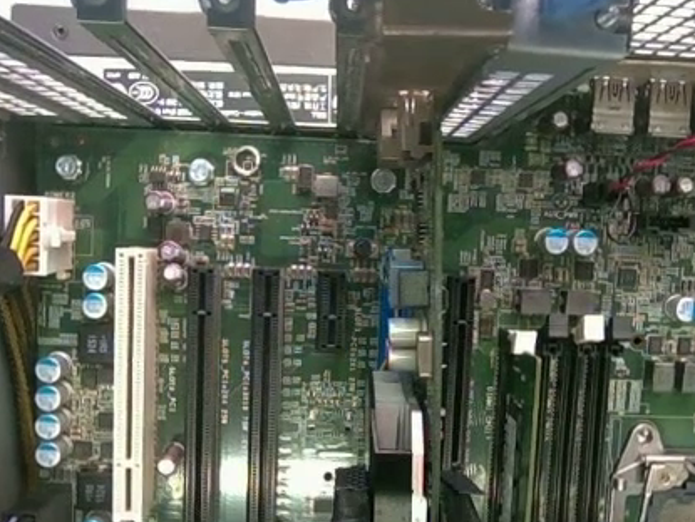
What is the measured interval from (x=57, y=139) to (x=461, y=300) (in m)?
0.14

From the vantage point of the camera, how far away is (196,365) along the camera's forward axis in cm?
21.4

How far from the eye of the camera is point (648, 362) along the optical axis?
0.712ft

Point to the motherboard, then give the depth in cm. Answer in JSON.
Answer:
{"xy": [290, 260], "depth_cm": 21.5}

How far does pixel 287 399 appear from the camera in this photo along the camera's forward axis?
21.6cm

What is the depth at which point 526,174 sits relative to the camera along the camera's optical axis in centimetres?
21.5

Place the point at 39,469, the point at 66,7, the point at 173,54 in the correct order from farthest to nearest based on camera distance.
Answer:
the point at 39,469
the point at 173,54
the point at 66,7

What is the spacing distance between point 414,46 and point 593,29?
29 mm

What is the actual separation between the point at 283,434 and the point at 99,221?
0.09m

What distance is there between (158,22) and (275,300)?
0.12m

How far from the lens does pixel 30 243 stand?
0.611 ft

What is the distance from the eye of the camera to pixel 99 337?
0.697ft

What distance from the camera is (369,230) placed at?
0.21 metres

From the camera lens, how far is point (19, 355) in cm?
20.8

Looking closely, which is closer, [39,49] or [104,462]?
[39,49]

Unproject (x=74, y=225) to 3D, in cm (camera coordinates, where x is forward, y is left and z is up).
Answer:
(21.2, 8.7, 1.1)

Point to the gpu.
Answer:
[397, 435]

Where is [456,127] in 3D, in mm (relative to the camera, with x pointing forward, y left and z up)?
(186, -31, 37)

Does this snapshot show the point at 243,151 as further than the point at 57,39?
Yes
